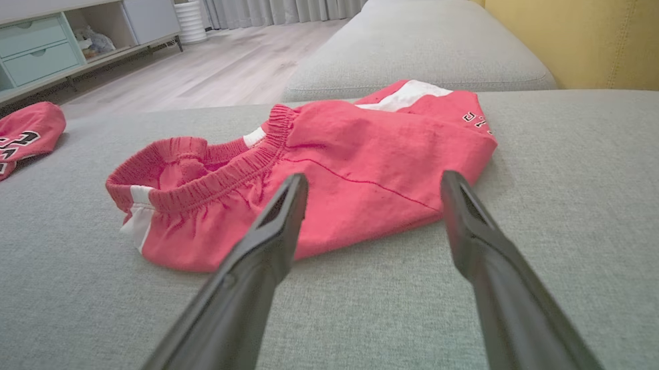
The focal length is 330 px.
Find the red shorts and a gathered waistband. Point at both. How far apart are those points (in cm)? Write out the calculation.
Red shorts: pixel (343, 169), depth: about 24.1 cm
Gathered waistband: pixel (222, 176), depth: about 22.1 cm
Offset across the image: about 8.0 cm
Depth offset = 24.1 - 22.1 = 2.0 cm
Total distance = sqrt(offset across the image^2 + depth offset^2) = sqrt(8.0^2 + 2.0^2) = 8.2 cm
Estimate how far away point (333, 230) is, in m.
0.205
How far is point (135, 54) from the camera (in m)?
2.833
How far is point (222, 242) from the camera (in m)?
0.212
